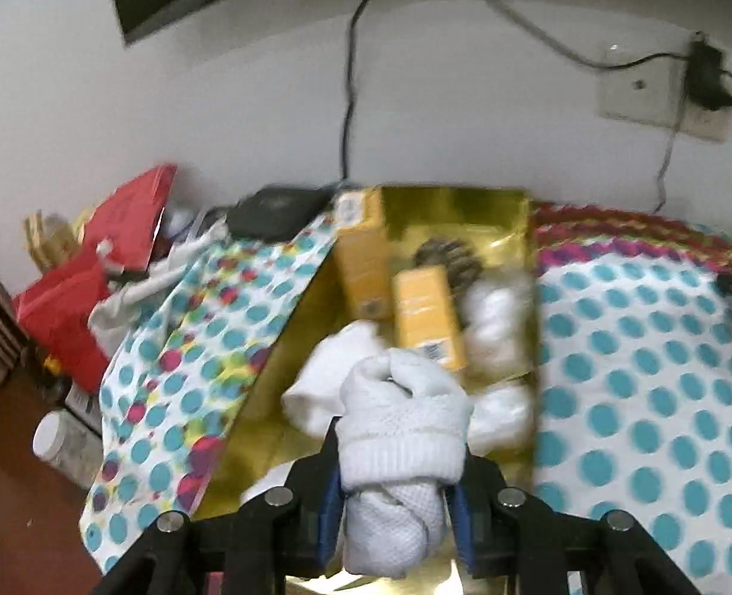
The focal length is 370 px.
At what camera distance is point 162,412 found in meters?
0.262

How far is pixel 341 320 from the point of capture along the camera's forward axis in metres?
0.292

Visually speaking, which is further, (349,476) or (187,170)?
(187,170)

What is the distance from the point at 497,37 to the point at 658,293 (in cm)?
29.2

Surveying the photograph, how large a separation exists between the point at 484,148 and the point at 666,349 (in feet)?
0.928

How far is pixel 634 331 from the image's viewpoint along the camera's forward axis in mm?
228

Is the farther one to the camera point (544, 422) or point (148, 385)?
point (148, 385)

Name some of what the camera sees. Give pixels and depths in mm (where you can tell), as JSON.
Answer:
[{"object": "open gold box", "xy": [282, 377], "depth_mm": 224}, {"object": "white jar", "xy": [58, 442]}, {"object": "rolled white sock", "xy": [404, 423], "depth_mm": 92}]

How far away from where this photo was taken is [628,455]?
164 mm

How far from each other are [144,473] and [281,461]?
122 mm

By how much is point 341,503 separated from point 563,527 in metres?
0.057

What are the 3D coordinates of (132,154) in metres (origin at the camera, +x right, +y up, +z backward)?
(-0.414, 0.259, -0.514)

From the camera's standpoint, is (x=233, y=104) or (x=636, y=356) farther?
(x=233, y=104)

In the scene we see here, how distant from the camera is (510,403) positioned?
0.168 metres

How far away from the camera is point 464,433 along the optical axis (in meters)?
0.090

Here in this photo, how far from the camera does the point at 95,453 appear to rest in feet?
1.278

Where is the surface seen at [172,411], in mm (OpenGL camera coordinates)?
(-162, -90, -262)

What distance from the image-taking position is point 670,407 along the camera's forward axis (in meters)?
0.176
